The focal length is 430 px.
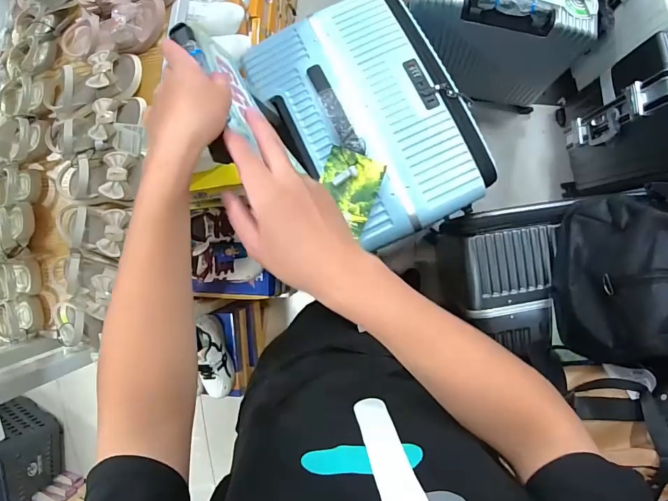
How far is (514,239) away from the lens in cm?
67.2

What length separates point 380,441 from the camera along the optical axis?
0.35 m

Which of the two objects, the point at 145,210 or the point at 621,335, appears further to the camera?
the point at 621,335

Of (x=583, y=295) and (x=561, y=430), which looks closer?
(x=561, y=430)

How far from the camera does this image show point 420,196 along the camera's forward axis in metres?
0.68

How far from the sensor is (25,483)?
1.25 metres

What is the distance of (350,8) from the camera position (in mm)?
677

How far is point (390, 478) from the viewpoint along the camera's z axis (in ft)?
0.97

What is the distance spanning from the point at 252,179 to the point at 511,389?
0.26 meters

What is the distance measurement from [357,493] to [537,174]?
124.9 centimetres

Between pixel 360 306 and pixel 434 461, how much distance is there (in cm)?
13.9

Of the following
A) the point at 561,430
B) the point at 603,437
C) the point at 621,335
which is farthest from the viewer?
the point at 603,437

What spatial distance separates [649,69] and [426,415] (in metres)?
0.83

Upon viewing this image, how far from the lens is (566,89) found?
3.874ft

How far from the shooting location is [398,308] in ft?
1.08

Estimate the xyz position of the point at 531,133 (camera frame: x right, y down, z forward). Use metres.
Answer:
(0.636, -0.390, 1.263)

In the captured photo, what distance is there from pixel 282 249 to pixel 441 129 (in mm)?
440

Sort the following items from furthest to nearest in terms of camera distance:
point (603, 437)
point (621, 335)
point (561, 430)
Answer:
point (603, 437)
point (621, 335)
point (561, 430)

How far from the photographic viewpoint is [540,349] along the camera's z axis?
62.9 centimetres

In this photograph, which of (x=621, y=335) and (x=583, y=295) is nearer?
(x=621, y=335)

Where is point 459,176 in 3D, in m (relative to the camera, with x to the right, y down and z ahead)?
(0.201, -0.121, 0.671)

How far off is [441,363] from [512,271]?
41.8cm

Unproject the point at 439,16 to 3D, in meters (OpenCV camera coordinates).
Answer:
(0.205, -0.488, 0.780)
